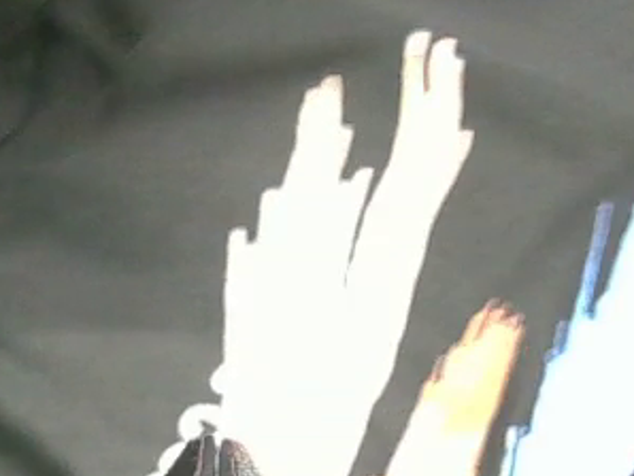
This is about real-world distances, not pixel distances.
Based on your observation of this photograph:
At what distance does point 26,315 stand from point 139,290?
23mm

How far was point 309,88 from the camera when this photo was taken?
14.8 cm

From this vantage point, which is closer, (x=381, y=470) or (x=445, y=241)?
(x=445, y=241)

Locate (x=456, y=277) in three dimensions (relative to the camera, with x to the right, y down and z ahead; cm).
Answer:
(2.9, 0.9, 18.4)

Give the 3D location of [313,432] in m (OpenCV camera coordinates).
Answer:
(-0.001, 0.048, 0.203)

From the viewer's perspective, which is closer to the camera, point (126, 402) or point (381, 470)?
point (126, 402)

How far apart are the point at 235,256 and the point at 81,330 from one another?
0.035m

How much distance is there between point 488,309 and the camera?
192 mm

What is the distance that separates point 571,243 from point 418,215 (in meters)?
0.039

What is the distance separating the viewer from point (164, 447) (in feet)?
0.628

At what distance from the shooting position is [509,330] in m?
0.198

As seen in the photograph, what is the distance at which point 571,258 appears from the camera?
0.190 metres

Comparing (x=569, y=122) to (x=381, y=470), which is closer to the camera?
(x=569, y=122)

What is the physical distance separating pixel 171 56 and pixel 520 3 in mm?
59

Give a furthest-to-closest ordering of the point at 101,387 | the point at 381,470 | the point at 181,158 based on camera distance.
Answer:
the point at 381,470 → the point at 101,387 → the point at 181,158

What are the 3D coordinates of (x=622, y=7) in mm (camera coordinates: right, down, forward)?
(52, -39, 158)

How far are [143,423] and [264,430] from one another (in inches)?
1.19

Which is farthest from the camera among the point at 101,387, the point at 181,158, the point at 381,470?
the point at 381,470

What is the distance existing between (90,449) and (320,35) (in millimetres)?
106

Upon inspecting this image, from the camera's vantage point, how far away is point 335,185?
16.2 cm

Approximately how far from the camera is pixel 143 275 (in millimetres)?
163

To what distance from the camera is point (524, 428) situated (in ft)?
0.726

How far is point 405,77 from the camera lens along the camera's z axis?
152 mm
